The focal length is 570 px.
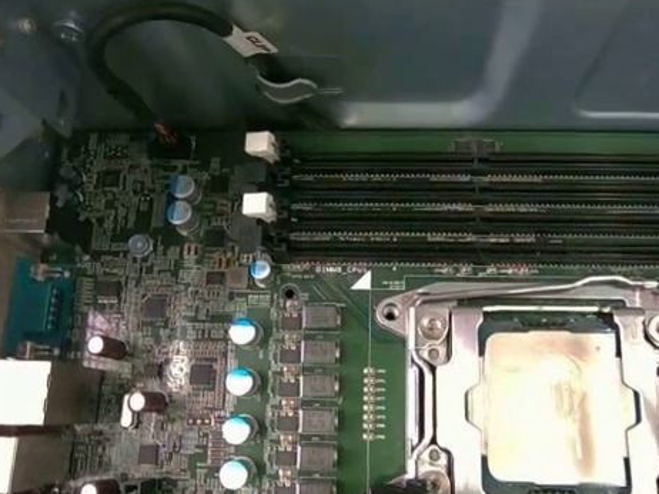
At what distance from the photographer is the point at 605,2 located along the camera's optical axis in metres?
0.134

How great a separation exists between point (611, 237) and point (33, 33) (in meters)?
0.170

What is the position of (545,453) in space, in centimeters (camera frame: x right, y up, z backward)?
(6.1, -5.8, -15.3)

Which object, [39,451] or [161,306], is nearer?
[39,451]

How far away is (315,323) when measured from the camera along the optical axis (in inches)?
6.73

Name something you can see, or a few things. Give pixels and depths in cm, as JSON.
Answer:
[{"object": "silver cpu cover", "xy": [442, 367], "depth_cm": 16.4}]

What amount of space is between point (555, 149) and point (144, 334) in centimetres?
14.6

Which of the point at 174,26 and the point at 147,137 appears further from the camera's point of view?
the point at 147,137

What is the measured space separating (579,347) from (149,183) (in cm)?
14.7

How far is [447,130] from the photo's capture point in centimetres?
19.3

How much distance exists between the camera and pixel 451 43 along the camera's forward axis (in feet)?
0.508

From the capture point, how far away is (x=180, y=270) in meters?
0.185

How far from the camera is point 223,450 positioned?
168 millimetres

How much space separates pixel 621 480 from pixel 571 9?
0.126 m

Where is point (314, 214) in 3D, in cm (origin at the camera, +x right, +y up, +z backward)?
(-0.5, 1.0, -18.3)

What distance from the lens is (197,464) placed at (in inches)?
6.60

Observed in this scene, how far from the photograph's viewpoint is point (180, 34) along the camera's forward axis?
15.3 cm

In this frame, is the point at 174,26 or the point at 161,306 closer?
the point at 174,26
